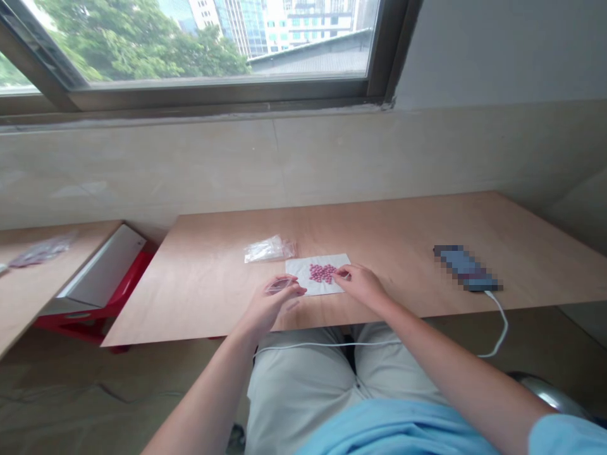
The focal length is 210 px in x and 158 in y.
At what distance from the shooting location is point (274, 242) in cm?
58.3

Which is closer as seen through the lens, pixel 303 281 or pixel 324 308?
pixel 324 308

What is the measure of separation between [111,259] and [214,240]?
1.063ft

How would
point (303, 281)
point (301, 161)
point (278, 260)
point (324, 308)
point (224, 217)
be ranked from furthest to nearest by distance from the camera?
point (224, 217), point (301, 161), point (278, 260), point (303, 281), point (324, 308)

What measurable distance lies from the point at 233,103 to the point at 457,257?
73.9cm

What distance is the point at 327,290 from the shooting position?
0.483m

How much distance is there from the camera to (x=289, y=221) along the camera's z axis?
0.711 metres

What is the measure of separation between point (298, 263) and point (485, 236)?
1.832 ft

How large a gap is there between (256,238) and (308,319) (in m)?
0.345

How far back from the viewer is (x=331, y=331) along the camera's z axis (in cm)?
51.2

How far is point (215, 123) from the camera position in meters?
0.527

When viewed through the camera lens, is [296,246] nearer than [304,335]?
No

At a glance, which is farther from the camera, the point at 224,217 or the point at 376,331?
the point at 224,217

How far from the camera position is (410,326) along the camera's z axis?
0.332 metres

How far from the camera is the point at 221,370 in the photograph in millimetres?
290

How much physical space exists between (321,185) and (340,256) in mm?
330

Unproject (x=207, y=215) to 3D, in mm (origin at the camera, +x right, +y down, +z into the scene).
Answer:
(-347, -57, 751)

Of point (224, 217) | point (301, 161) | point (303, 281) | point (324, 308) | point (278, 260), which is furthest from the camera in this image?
point (224, 217)

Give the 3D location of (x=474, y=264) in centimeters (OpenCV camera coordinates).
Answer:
(41.9, 12.1, 49.4)

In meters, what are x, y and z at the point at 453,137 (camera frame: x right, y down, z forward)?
(0.435, -0.346, 0.595)

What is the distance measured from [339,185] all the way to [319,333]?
58.0cm

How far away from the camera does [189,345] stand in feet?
2.751

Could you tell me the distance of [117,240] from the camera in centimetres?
69.0
